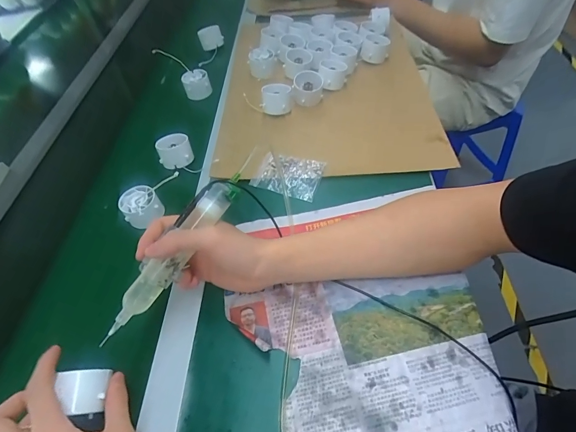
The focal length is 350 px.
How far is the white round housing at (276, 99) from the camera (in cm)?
59.5
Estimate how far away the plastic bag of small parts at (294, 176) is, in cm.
50.8
